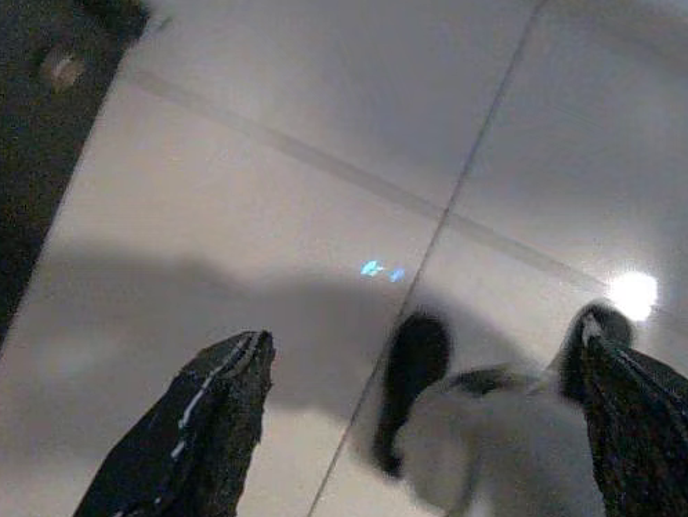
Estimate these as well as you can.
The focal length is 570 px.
Tell me which of the spot at column 618, row 405 and the spot at column 420, row 196 sits nearer to the lens.
Answer:
spot at column 618, row 405
Are the camera and the spot at column 130, row 20 more than 41 inches apart? True or false?
Answer:
false
Camera-to-spot at column 232, row 259 range? I need it in inches. Number only.
Answer:
24.5
Depth estimate for the spot at column 317, row 513, please. I need it in inches. Number only.
Answer:
25.2
What's the depth of the spot at column 332, row 270 in this frame? I need it in inches. Number only.
Answer:
24.6
